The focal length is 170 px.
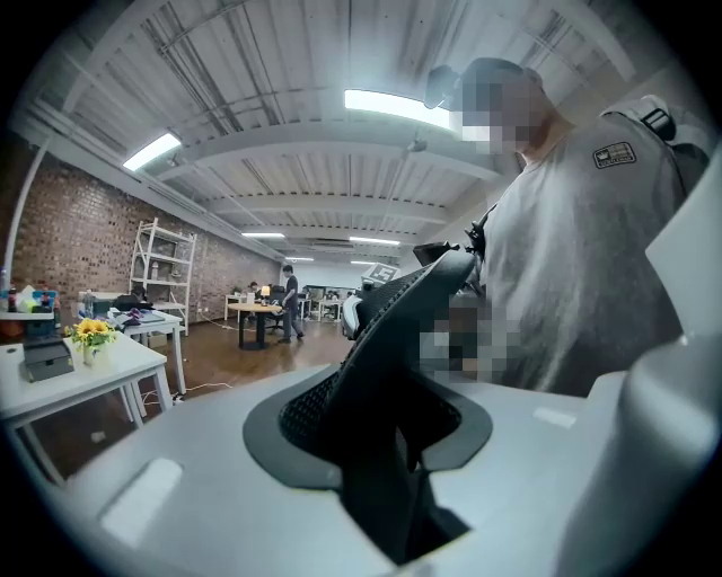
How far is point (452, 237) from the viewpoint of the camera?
309.7 centimetres

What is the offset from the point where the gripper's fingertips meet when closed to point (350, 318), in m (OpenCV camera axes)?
(-0.032, 0.010, 0.206)

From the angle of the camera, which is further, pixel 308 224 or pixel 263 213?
pixel 308 224

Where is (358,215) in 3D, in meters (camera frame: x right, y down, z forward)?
(-0.116, -1.698, 4.012)

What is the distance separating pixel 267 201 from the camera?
3.079m

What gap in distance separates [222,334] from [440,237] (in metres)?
5.333

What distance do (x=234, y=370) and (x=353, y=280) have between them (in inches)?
156.34

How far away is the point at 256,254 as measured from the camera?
566.5cm

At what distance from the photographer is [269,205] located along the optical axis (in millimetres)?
3092

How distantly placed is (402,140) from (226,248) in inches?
206.38

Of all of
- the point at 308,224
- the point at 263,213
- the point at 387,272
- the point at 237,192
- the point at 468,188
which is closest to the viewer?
the point at 387,272

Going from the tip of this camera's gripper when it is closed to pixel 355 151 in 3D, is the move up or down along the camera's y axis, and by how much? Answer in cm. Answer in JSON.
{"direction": "up", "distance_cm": 155.1}

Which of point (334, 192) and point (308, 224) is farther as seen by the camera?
point (308, 224)

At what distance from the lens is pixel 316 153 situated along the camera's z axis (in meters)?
2.009

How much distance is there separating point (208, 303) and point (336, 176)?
4489 millimetres

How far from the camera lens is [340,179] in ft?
8.619

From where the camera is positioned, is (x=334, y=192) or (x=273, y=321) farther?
(x=273, y=321)

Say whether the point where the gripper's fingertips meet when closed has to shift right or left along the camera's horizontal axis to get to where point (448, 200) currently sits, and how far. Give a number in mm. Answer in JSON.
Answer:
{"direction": "right", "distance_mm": 1647}

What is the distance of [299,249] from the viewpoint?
4977 mm

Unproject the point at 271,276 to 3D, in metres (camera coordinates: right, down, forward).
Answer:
(-3.644, -0.323, 6.308)

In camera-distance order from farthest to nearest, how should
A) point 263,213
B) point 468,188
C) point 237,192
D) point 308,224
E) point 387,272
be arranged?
point 308,224 > point 263,213 > point 237,192 > point 468,188 > point 387,272

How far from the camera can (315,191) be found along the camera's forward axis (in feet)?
9.796

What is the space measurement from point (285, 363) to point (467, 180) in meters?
4.051

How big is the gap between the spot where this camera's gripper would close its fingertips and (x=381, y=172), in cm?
292.7

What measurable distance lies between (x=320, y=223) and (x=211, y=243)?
3.093 metres

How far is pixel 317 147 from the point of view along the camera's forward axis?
5.130 feet

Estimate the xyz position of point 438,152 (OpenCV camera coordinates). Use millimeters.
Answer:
(824, -1450, 1500)
